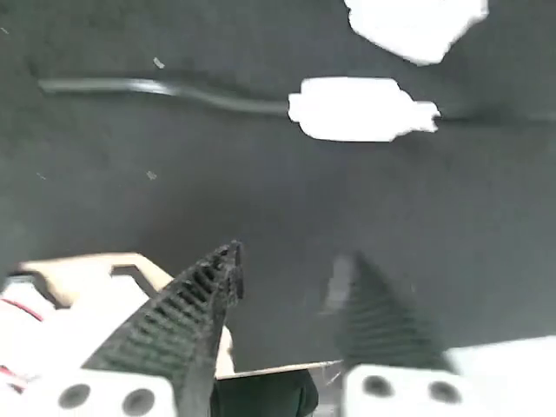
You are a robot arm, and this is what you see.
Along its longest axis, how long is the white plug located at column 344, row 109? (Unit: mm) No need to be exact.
89 millimeters or so.
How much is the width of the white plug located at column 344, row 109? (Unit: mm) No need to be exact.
Somewhere near 35 millimeters.
